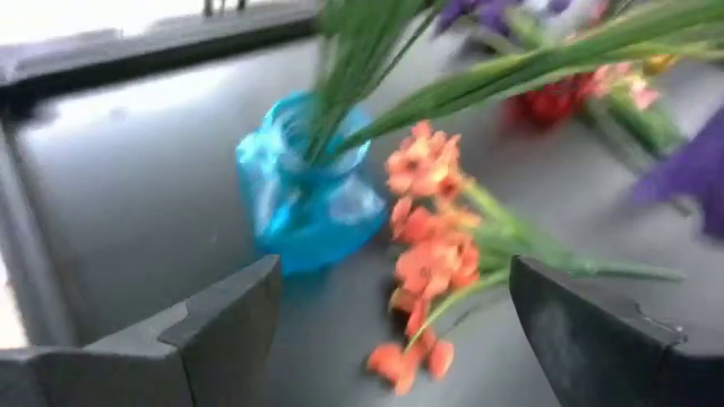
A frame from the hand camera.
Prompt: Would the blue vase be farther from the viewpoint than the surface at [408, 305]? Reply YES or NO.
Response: NO.

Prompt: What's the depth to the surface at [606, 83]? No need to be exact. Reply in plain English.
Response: In camera coordinates, the surface at [606, 83] has a depth of 40 centimeters.

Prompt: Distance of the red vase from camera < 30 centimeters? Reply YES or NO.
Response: I'd need a view that shows the red vase, and this one doesn't.

